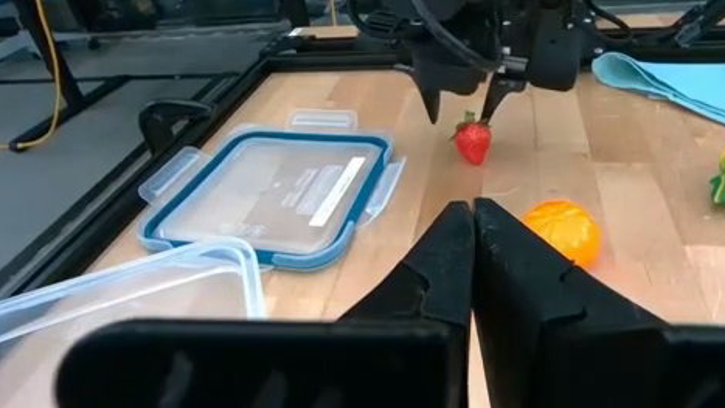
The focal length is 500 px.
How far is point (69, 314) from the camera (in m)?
0.261
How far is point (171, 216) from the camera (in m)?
0.405
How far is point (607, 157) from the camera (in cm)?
43.8
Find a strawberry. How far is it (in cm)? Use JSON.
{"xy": [474, 135], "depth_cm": 44.2}
